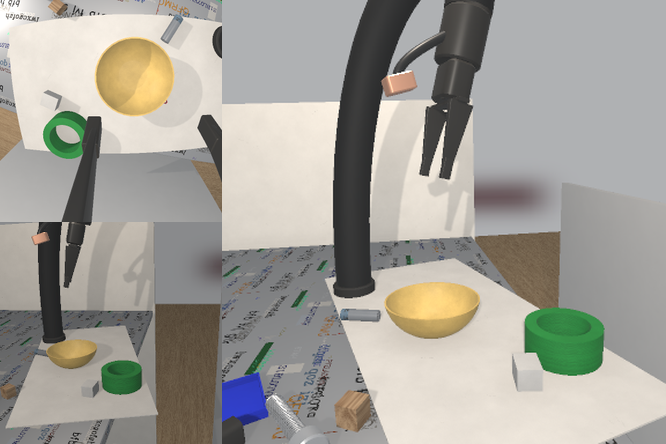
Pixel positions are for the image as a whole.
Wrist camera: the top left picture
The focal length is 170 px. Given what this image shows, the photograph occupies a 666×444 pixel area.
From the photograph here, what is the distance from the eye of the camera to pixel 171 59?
13.96 inches

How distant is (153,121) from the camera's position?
406 mm

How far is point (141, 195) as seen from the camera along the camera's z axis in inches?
27.43

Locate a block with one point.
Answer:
(50, 100)

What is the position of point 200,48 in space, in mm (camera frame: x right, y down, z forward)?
(216, -146, 342)

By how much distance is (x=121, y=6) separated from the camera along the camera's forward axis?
0.321 metres

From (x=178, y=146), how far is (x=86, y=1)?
0.436m

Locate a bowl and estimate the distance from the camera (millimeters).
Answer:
(134, 76), 368 millimeters

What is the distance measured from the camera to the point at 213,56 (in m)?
0.346

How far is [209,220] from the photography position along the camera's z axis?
57.7 cm

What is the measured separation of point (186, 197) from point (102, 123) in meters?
0.660

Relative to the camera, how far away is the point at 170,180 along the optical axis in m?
0.843

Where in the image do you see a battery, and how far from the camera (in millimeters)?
(171, 28), 313 millimeters

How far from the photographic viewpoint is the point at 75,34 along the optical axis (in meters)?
0.344

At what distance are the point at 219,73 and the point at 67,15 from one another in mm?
401

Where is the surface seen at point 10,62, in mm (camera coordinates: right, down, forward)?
(-262, -121, 369)
